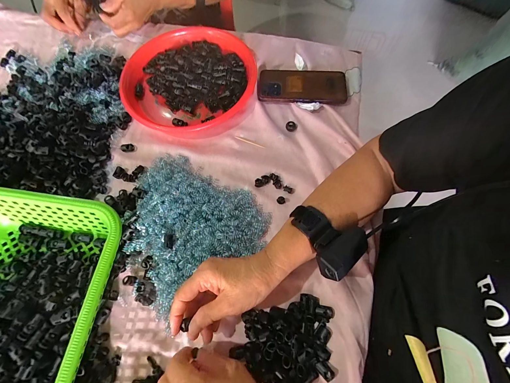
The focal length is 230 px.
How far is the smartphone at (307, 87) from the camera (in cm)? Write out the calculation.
Edge pixels: (257, 85), (347, 88)
Actual size across the line of sight ≈ 17.3 cm
Apparent size = √((347 − 257)² + (88 − 85)²) = 90 px
Distance = focal length × actual size ÷ apparent size = 230 × 17.3 ÷ 90 = 44.2 cm
